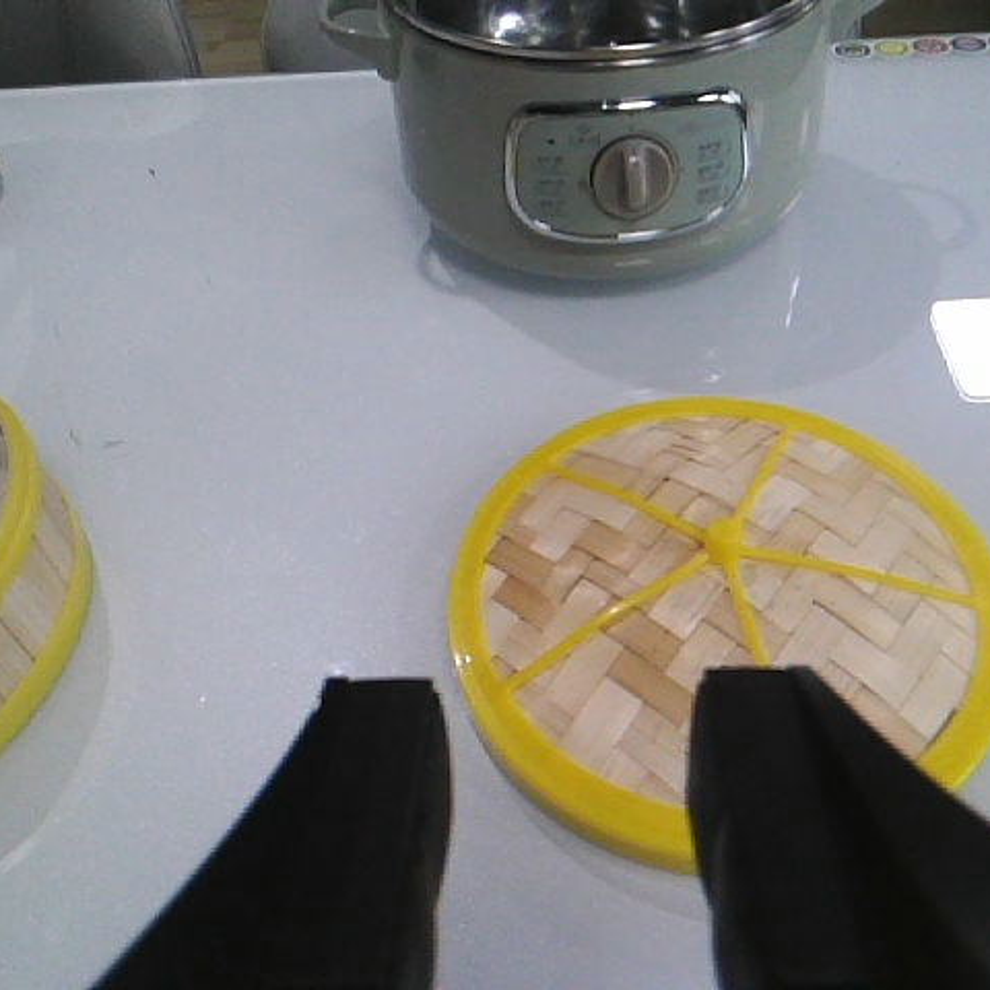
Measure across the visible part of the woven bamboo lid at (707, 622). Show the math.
True size ≈ 21.9 cm
Edge pixels: (469, 697), (981, 537)
Apparent size = √((981 − 469)² + (697 − 537)²) = 536 px
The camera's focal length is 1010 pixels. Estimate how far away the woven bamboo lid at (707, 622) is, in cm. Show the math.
Distance from the camera = focal length × true size / apparent size = 1010 × 21.9 / 536 = 41.3 cm
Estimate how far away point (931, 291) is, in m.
0.559
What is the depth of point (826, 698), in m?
0.099
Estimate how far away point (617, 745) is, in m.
0.358
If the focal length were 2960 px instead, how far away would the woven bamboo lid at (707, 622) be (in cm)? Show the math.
Distance from the camera = focal length × true size / apparent size = 2960 × 21.9 / 536 = 120.9 cm
